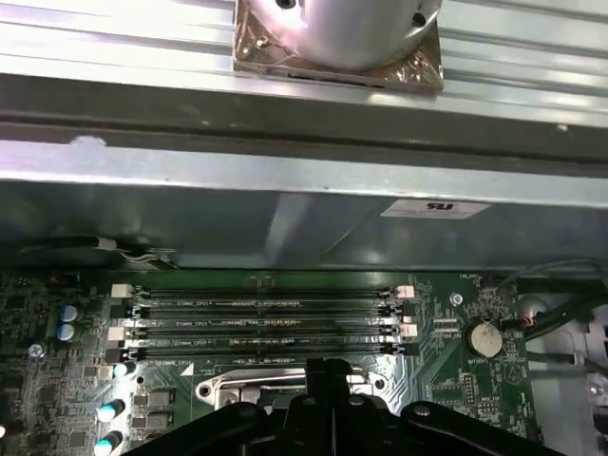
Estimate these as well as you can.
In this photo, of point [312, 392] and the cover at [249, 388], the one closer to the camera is point [312, 392].
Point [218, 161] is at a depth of 6.7 cm.
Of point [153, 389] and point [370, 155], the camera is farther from point [153, 389].
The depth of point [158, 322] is 19.5 cm.
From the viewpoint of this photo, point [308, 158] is 7.0 cm away.
